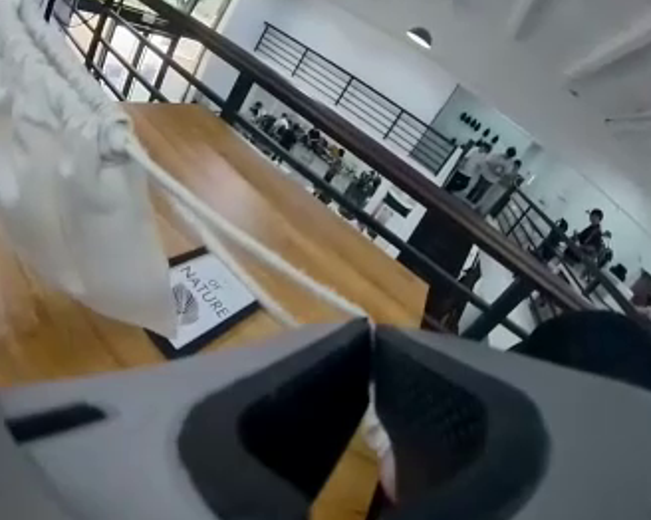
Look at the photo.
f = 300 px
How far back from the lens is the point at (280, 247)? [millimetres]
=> 683 millimetres or so.
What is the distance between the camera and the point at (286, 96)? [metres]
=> Depth: 0.955 metres.
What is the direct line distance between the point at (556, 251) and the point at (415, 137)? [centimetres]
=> Around 375.2 centimetres.
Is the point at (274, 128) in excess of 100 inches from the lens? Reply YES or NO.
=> YES
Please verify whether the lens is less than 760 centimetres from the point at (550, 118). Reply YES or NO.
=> YES
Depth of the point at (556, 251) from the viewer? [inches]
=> Maybe 133.7 inches.
